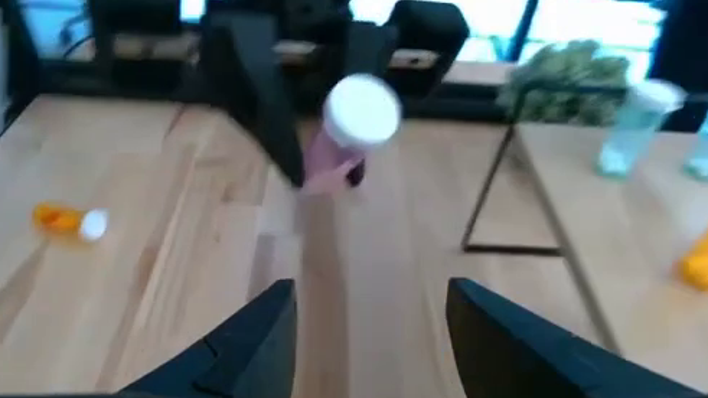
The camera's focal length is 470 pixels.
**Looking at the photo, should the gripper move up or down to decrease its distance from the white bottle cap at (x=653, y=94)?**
up

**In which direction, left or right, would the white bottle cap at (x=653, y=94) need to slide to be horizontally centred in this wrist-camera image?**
left

